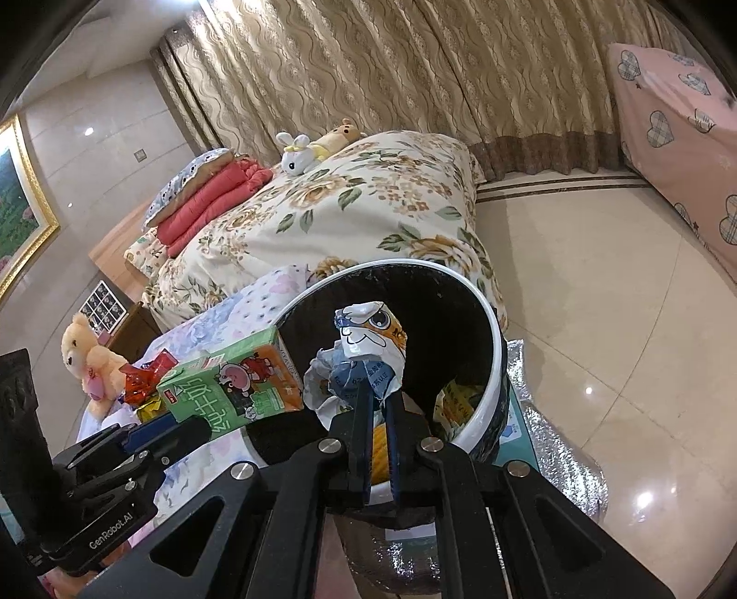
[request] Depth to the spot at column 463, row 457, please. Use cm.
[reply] Roughly 7.3 centimeters from the viewpoint.
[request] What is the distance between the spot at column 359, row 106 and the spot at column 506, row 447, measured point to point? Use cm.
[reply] Straight line: 171.7 centimeters.
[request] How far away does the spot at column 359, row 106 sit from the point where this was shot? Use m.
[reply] The depth is 1.308 meters.
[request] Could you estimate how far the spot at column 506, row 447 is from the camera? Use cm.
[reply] Estimated at 31.4 centimeters.
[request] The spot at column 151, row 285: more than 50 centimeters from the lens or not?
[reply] Yes.
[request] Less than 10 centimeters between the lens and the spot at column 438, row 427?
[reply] No.
